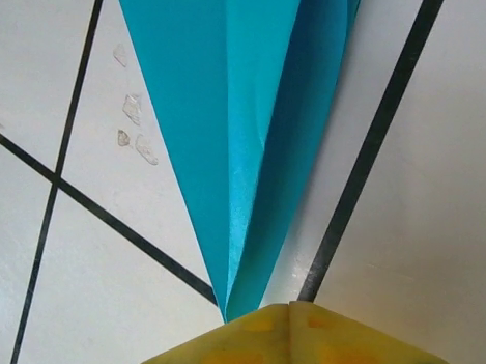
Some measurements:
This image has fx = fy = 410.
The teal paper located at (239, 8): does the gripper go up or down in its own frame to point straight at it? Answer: Up.
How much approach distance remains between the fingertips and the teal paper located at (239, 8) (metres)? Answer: 0.04 m.
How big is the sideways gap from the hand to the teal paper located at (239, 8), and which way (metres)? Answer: Left 0.01 m.
